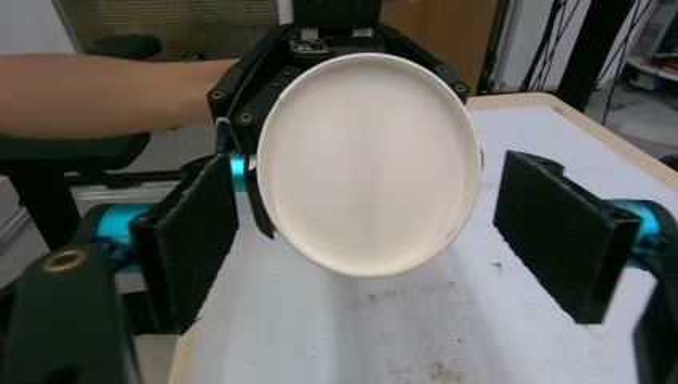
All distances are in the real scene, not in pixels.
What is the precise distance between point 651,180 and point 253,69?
471 mm

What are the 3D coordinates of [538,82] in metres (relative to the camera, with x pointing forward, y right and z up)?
(1.197, 0.691, 0.378)

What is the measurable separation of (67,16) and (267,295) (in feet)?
7.399

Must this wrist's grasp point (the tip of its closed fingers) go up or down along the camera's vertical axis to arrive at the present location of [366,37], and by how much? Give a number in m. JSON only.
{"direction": "up", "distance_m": 0.099}

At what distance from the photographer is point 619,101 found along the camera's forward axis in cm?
215.5

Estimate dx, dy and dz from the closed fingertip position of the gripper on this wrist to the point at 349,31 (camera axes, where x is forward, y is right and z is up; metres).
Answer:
(0.098, -0.002, 0.104)

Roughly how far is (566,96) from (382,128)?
57.83 inches

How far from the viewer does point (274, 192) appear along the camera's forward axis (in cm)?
10.4

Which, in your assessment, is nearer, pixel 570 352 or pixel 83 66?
pixel 570 352

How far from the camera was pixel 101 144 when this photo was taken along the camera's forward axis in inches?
17.02

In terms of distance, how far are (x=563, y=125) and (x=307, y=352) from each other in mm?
493

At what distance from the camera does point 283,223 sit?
10.3 centimetres

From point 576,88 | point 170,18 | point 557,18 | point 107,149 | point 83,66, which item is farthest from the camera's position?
point 170,18

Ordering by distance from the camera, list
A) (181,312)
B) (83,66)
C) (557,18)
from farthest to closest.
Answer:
1. (557,18)
2. (83,66)
3. (181,312)

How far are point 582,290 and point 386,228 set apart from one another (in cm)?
5.0

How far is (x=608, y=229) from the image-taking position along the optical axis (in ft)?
0.212

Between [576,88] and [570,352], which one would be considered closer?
[570,352]

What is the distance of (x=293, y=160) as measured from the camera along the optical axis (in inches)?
4.09

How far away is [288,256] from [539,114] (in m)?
0.463

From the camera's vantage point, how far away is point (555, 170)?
89mm

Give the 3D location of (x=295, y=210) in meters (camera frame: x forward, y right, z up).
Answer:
(0.104, -0.013, -0.006)

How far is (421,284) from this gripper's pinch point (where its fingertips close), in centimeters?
20.6

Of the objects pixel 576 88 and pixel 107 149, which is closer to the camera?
pixel 107 149

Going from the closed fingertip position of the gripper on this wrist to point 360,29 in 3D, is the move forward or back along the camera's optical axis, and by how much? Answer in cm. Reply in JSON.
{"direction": "forward", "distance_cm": 9.8}

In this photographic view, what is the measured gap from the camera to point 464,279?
298 millimetres

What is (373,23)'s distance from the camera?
0.210m

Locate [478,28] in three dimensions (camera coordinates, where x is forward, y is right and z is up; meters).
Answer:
(1.722, 0.698, 0.815)
